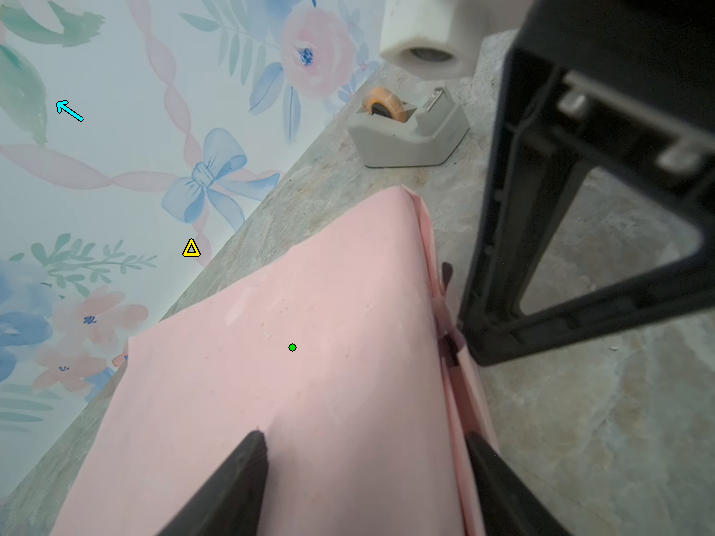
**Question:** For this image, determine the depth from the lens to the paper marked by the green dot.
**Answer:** 4.8in

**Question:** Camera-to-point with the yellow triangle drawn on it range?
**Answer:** 18.8in

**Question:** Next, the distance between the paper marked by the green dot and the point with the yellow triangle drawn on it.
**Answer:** 16.9in

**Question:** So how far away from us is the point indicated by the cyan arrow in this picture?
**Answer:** 14.6in

